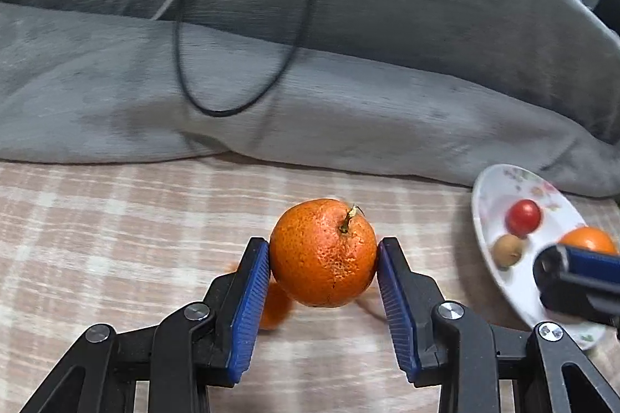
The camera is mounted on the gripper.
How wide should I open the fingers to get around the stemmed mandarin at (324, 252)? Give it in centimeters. Close to 3.7 centimeters.
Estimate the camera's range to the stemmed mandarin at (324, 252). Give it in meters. The stemmed mandarin at (324, 252) sits about 0.107 meters away.
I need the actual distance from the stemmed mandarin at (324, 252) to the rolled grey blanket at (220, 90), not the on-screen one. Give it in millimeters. Somewhere around 125 millimeters.
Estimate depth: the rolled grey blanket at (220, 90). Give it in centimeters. Somewhere near 19.0 centimeters.
